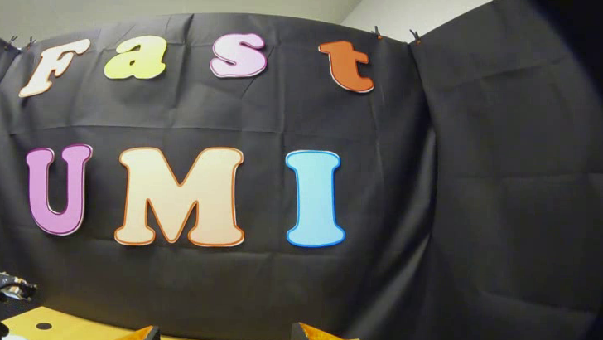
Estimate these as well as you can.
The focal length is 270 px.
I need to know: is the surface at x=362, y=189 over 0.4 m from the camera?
yes
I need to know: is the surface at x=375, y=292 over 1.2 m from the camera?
no
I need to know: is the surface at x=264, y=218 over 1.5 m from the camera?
no
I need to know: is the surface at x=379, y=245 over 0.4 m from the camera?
yes
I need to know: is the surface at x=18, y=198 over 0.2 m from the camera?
yes
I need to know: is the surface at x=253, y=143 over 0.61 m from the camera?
yes
